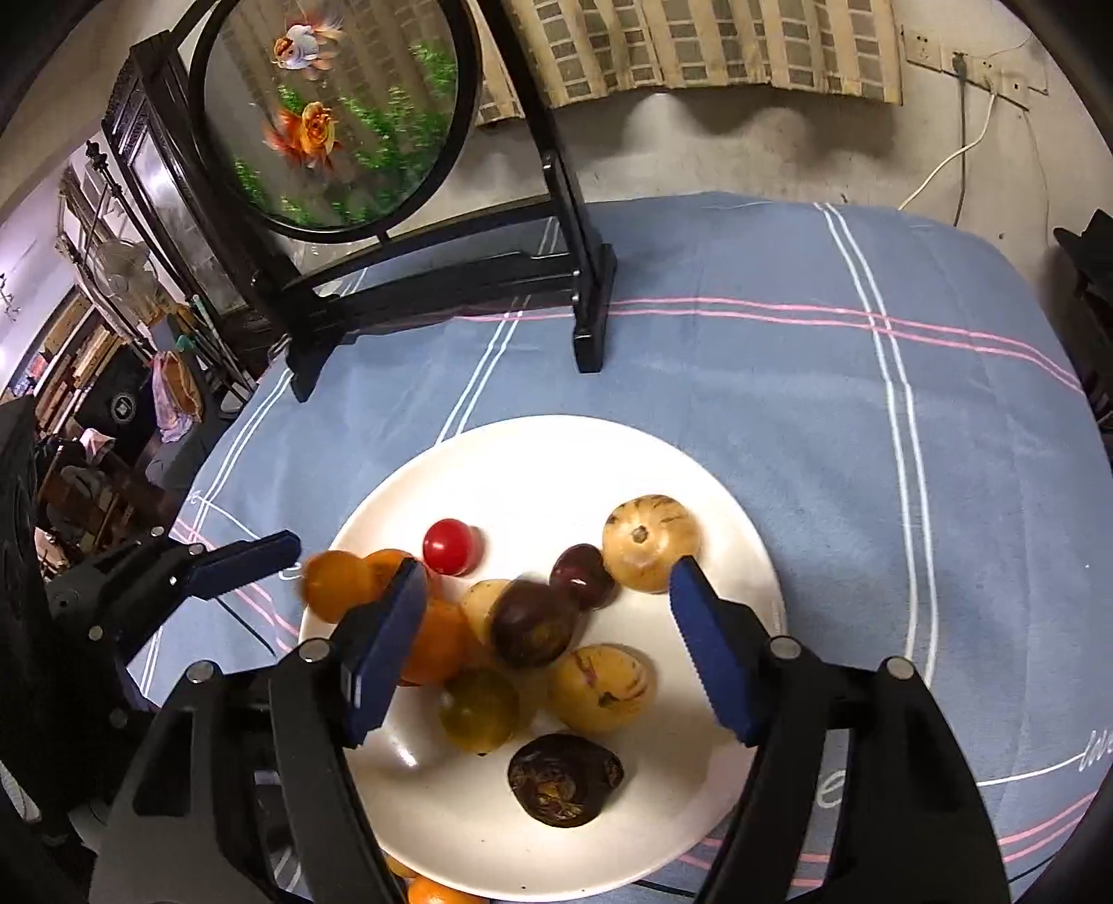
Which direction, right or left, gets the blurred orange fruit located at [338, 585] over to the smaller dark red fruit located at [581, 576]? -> right
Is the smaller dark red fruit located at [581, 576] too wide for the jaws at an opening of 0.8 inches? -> yes
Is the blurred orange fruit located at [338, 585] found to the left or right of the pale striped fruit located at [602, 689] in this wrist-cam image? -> left
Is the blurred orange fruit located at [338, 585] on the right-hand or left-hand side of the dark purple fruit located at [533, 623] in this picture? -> left
